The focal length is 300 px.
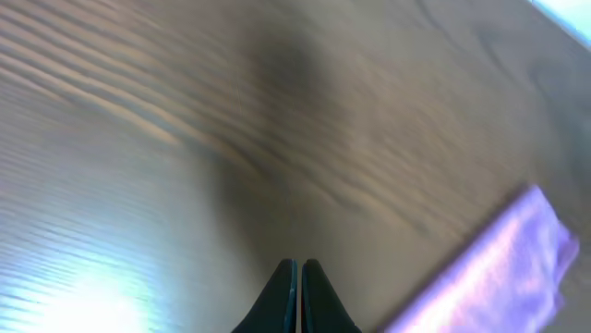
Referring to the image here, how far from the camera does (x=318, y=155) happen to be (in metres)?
0.26

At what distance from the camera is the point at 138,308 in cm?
19.9

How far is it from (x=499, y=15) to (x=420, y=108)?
7.45 inches

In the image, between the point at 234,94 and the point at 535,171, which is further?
the point at 535,171

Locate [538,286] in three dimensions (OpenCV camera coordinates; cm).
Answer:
(28.0, 13.9, 34.6)

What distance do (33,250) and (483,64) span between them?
17.62 inches

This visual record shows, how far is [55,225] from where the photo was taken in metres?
0.19

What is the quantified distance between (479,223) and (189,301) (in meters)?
0.30

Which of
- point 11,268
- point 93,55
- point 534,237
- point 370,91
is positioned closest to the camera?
point 11,268

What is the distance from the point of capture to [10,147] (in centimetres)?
18.2

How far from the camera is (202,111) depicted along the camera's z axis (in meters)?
0.23

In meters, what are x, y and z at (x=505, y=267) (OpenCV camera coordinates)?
(0.229, 0.112, 0.329)

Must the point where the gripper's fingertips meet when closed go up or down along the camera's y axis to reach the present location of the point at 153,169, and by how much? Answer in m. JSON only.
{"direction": "up", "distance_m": 0.032}

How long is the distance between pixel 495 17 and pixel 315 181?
320mm

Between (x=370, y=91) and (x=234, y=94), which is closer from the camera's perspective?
(x=234, y=94)

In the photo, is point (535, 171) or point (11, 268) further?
point (535, 171)

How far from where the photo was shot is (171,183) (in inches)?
8.41

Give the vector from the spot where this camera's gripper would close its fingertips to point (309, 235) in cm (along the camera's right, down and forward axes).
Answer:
(1.0, 2.3, 15.3)

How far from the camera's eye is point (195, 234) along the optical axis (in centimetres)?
21.6

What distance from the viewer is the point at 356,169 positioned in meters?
0.27

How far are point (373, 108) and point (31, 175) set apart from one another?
0.26 meters

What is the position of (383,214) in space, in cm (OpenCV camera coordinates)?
(7.8, 4.4, 27.7)

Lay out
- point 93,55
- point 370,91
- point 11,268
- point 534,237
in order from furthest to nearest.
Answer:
1. point 534,237
2. point 370,91
3. point 93,55
4. point 11,268

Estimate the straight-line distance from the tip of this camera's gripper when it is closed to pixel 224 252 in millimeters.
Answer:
142

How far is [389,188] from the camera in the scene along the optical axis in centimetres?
28.2

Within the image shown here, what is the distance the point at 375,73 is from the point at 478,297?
0.25 metres

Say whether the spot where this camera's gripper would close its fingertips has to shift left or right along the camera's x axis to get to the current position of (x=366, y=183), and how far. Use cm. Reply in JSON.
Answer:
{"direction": "right", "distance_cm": 6.2}
